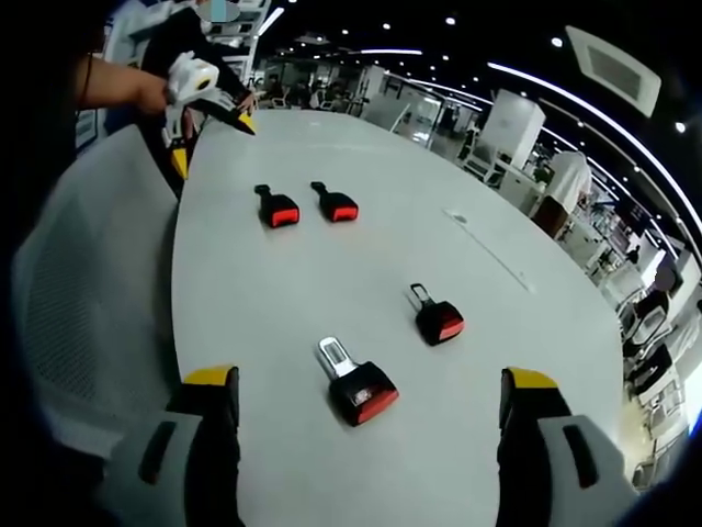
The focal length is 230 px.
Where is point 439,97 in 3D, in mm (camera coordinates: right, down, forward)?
(2162, -4699, 4779)

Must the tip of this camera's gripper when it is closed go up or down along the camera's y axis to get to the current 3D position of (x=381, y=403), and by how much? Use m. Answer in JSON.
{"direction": "down", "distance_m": 0.052}

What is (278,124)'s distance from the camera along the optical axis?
906mm

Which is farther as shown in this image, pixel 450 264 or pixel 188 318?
pixel 450 264

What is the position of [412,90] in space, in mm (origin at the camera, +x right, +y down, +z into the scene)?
(1439, -4856, 4811)

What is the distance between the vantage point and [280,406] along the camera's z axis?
17.3cm

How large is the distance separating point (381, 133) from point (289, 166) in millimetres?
935

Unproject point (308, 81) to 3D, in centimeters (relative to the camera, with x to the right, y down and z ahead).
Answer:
(-128.2, -471.6, 432.3)

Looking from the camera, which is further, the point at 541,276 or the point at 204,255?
the point at 541,276

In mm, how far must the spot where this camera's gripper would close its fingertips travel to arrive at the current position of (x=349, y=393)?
65

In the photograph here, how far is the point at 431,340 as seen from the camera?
0.255m

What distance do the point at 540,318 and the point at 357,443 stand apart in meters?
0.410

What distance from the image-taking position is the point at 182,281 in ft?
0.757

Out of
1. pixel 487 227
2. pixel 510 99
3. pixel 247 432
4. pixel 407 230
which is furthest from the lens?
pixel 510 99

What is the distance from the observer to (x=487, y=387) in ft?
0.759

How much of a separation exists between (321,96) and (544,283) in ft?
20.315

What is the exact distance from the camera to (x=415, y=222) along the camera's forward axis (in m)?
0.470

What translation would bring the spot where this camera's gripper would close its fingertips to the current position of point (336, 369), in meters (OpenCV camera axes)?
(-0.027, 0.036, 0.088)

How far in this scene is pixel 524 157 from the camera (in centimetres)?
380.7

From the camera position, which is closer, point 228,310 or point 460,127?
point 228,310

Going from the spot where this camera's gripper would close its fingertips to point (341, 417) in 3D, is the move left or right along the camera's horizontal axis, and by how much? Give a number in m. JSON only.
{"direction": "left", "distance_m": 0.021}

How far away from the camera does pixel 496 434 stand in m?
0.185

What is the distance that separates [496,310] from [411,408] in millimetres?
236

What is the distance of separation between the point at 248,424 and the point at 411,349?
0.625 ft

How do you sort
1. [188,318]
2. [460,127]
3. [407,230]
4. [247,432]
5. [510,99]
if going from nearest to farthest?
[247,432], [188,318], [407,230], [510,99], [460,127]

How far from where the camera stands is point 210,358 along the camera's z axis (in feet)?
0.599

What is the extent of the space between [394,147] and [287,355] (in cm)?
103.7
